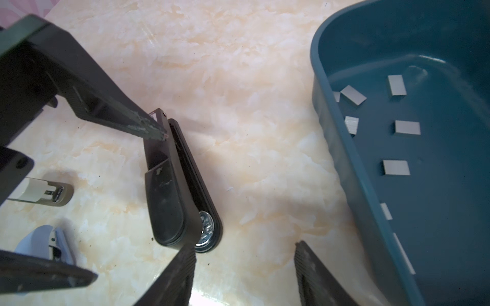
**Question:** If you pan a magnifier upward starting at the photo's bottom edge, which of the pale blue stapler at (42, 244) or the staples does it pass over first?
**Answer:** The pale blue stapler

**Question:** After an up-down flip of the picture, where would the staples sit relative to the cream stapler at (40, 191): left or right?
**Answer:** Right

**Question:** Suppose the image is rotated so its right edge becomes the top edge. Would the pale blue stapler at (42, 244) be above or below the staples?
**Answer:** Below

**Question:** If the items were listed from top to bottom as they appear in the image, would the cream stapler at (40, 191) come before the pale blue stapler at (42, 244)?
**Answer:** Yes

